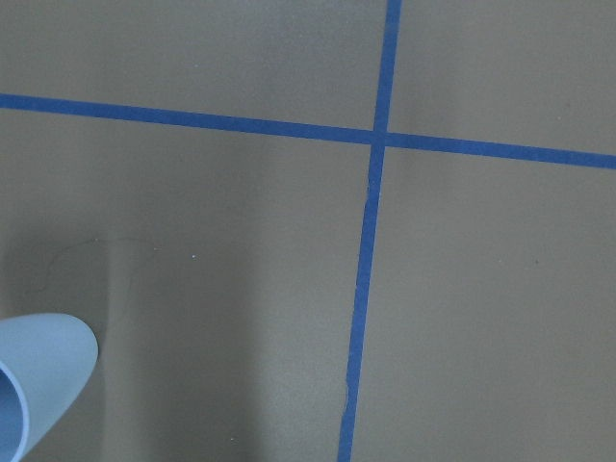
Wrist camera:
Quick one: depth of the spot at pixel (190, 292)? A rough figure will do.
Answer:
The camera is 13 inches from the spot at pixel (190, 292).
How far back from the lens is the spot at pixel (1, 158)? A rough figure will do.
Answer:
I'd say 13 inches.
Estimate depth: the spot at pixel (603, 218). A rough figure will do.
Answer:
Depth: 13 inches.
